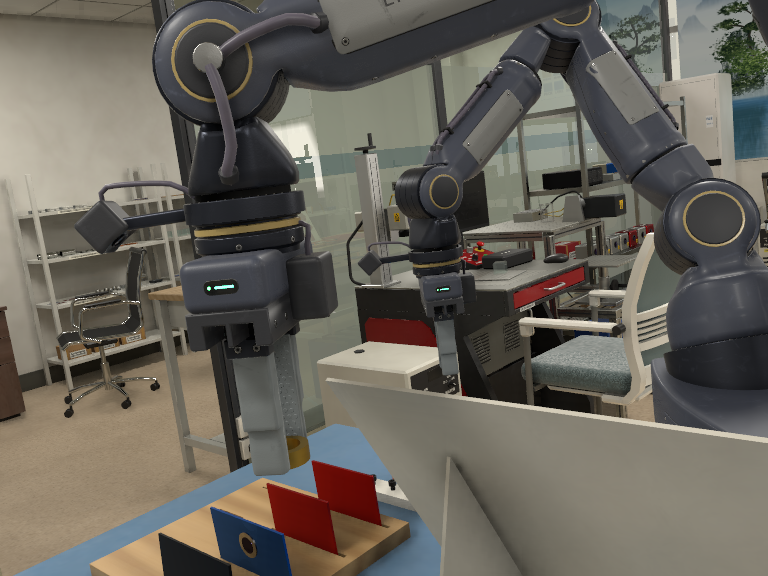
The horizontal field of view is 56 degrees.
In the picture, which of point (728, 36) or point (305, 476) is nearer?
point (305, 476)

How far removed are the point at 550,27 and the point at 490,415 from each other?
675 millimetres

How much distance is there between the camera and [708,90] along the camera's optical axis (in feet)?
18.068

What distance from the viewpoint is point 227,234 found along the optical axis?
0.400 metres

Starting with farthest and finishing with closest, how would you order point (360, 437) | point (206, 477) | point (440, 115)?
point (440, 115)
point (206, 477)
point (360, 437)

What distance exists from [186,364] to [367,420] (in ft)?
17.296

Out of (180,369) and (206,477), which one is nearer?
(206,477)

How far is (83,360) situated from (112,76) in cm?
229.9

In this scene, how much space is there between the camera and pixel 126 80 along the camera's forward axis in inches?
233.30

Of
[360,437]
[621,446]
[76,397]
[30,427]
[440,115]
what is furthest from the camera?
[76,397]

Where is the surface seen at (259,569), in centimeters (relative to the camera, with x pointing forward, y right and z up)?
(74.6, -12.8, -28.9)

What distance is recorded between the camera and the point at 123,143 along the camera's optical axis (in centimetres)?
591.5

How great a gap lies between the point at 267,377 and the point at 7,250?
555.0 cm

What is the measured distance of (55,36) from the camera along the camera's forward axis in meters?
5.498

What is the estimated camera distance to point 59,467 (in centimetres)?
368.2

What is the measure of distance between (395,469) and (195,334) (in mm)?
257

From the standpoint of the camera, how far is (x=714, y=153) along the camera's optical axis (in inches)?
219.26

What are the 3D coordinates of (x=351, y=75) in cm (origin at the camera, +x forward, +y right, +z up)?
(40.0, -1.8, 11.7)

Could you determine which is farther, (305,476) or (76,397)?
(76,397)

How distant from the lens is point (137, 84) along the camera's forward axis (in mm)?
5998

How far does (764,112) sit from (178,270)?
496.1 cm

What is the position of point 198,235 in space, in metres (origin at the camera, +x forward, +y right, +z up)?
(0.412, -0.105, 0.030)

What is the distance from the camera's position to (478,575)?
0.541 metres
